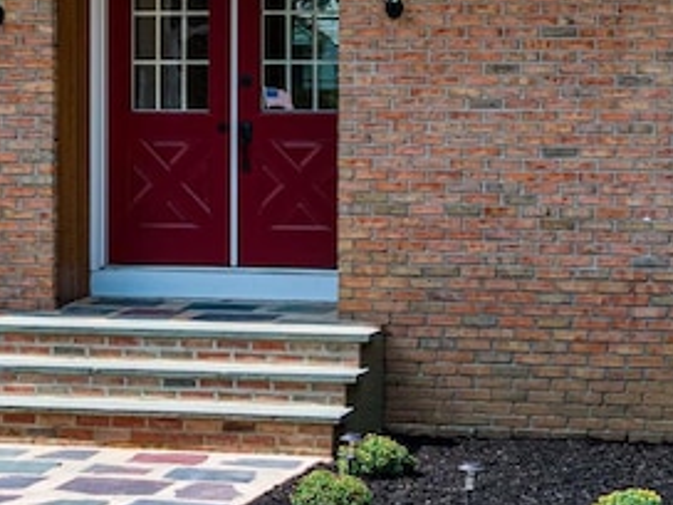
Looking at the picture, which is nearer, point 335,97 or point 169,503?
point 169,503

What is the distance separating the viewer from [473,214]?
13315 mm

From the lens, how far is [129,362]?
1318 cm

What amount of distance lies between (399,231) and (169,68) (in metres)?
2.15

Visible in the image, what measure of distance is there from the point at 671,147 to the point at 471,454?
2.04 m

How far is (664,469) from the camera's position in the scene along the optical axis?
1246 centimetres

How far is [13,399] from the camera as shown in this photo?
514 inches

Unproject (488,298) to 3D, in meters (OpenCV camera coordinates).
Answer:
(0.86, 0.26, 13.33)

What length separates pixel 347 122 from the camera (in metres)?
13.4

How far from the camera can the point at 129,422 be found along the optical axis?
12.8 metres

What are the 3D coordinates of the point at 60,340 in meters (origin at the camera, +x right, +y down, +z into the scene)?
(-1.57, 0.50, 13.33)

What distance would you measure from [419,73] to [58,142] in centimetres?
219

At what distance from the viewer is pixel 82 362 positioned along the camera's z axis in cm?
1320

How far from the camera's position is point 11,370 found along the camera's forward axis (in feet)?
43.0

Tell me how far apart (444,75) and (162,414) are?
8.21 feet

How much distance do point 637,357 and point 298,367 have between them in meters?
1.89

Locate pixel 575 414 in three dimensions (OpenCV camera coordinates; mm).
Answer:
(1334, 906, 13298)

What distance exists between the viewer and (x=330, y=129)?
1451cm

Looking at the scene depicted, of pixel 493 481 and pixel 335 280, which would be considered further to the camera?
pixel 335 280

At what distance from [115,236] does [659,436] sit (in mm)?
3705
